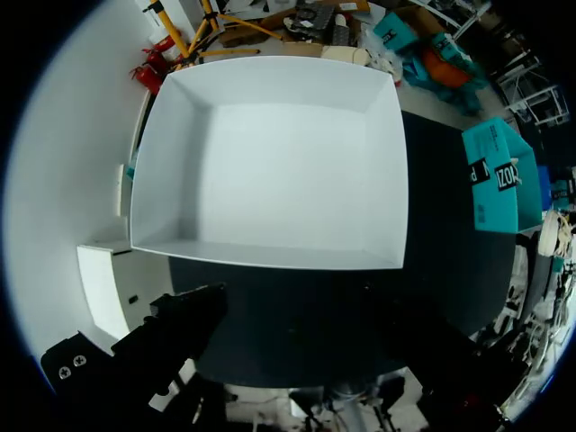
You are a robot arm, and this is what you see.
Input: Camera-to-spot at pixel (454, 190) range? A rough figure will do. Say it as you would aloud.
Output: thirty-five centimetres
Input: depth from camera for the white box @ (280, 162)
A rough figure will do. Say it as you would aloud.
Output: thirty-four centimetres
Input: How far does the camera sit from the spot at pixel (194, 271)? A rough figure will do. Say it as you would aloud.
Output: thirty-four centimetres
